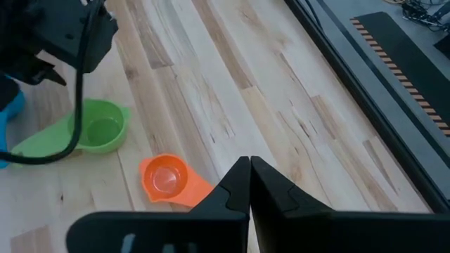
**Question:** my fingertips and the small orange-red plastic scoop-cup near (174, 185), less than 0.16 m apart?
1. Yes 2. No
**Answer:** 2

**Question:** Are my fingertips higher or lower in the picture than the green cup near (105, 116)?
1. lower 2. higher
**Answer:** 1

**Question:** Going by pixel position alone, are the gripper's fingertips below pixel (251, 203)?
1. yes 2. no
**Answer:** 2

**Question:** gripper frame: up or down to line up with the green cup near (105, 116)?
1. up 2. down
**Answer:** 2

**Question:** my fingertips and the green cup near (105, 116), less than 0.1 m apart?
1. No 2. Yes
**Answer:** 1

